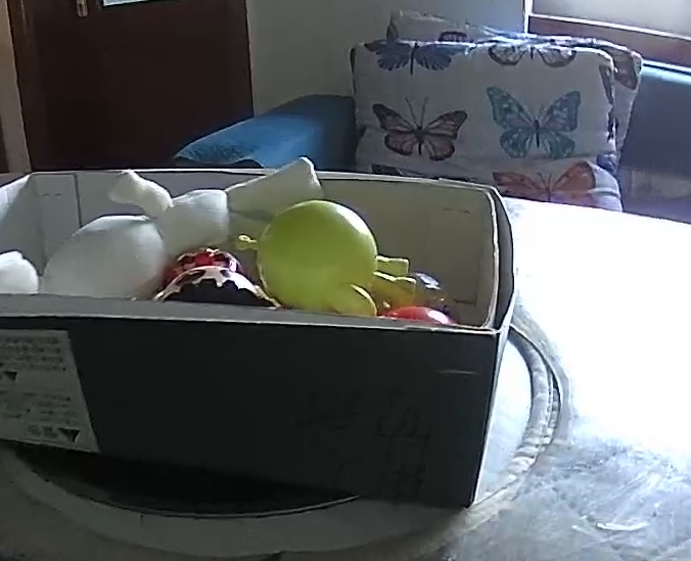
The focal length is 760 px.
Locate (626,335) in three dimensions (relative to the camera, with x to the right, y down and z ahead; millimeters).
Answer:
(155, 24, 400)

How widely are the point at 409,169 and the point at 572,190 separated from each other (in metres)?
0.363

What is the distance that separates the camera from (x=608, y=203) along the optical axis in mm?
1565

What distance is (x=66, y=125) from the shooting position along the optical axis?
2.568 metres

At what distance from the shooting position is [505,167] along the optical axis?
162.5 centimetres

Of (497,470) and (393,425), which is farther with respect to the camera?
(497,470)

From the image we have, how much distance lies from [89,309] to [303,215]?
9.9 cm

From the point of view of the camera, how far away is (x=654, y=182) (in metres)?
1.787

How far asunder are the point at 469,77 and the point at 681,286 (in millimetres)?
1272

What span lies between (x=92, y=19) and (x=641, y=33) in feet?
5.831

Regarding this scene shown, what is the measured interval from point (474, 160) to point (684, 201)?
0.567 m

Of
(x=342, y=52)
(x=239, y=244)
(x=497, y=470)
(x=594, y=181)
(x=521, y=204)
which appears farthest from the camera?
(x=342, y=52)

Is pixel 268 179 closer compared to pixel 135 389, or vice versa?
pixel 135 389

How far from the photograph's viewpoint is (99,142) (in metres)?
2.585

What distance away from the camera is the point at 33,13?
2.366 meters

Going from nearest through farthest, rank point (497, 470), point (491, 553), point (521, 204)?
1. point (491, 553)
2. point (497, 470)
3. point (521, 204)

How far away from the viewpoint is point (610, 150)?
1.637 metres

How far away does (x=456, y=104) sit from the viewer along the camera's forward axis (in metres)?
1.665

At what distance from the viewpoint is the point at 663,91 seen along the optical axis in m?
1.729

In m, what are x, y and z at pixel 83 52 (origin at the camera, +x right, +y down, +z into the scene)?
(-0.880, -0.843, 2.504)

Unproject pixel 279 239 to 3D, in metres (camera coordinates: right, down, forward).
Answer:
(-0.027, -0.017, 0.311)

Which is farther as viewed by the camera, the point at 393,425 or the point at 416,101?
the point at 416,101

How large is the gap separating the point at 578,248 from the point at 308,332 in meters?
0.339
